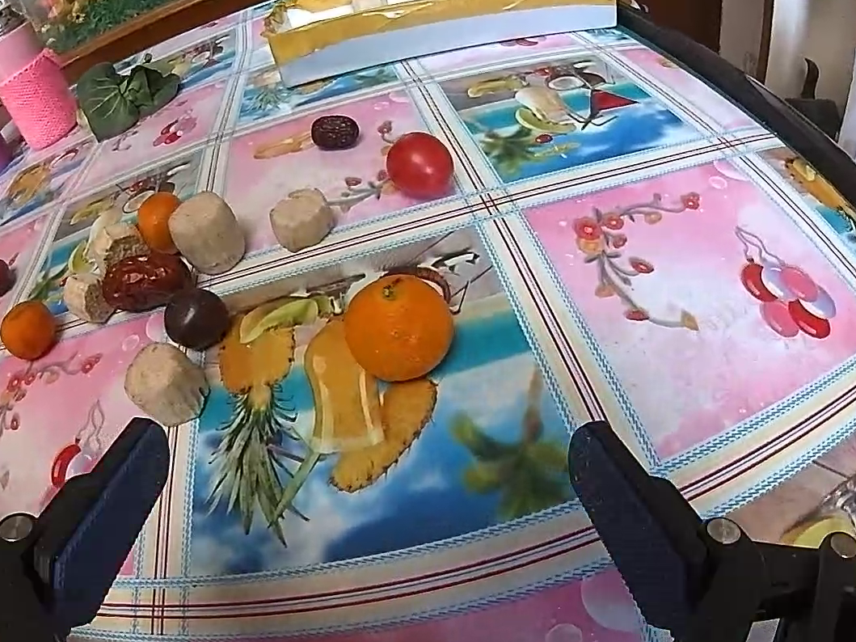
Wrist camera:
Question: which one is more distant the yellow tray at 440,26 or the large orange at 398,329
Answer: The more distant is the yellow tray.

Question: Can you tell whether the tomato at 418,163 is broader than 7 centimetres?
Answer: No

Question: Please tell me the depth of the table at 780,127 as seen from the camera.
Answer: The depth is 20.6 centimetres.

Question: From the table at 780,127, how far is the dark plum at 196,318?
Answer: approx 32.8 centimetres

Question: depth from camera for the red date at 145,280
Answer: About 20.8 centimetres.

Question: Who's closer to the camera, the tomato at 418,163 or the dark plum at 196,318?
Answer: The dark plum.

